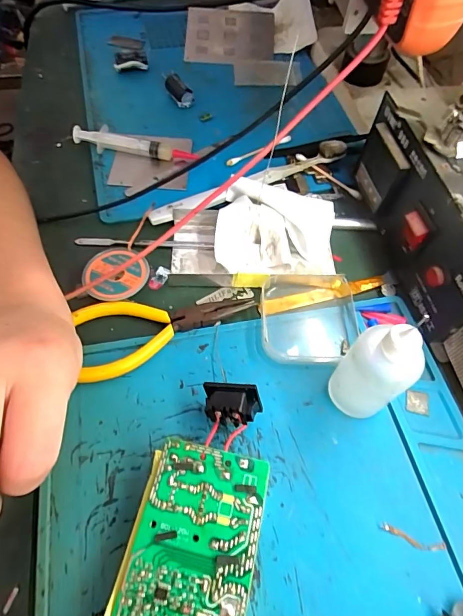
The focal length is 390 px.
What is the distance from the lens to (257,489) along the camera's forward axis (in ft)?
0.651

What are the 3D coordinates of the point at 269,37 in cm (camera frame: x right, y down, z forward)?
(4.3, -30.7, 44.3)

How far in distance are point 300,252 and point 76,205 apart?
186 millimetres

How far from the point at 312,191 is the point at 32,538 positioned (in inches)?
12.20

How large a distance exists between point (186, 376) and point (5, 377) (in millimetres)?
125

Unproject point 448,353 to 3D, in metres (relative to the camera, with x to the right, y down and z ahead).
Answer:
(0.142, 0.030, 0.258)

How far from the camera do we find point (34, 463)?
0.438ft

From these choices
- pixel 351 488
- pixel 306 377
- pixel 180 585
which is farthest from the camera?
pixel 306 377

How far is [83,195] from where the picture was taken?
13.06 inches

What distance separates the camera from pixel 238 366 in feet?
0.842

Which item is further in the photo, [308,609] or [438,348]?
[438,348]

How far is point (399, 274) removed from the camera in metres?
0.294

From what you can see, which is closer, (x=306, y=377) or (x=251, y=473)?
(x=251, y=473)

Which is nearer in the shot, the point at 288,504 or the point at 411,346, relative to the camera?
the point at 411,346

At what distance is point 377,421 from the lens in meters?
0.241

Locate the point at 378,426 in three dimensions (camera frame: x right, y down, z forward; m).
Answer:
(0.089, 0.072, 0.240)

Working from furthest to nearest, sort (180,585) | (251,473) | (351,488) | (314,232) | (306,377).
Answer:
(314,232) > (306,377) > (351,488) > (251,473) > (180,585)

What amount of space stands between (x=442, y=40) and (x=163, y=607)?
0.309 metres

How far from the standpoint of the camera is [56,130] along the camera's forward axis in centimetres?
36.3

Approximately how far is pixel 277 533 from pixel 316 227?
21.4 cm

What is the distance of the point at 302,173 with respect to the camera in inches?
13.55

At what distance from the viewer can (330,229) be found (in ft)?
1.036

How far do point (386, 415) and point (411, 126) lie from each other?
7.30 inches
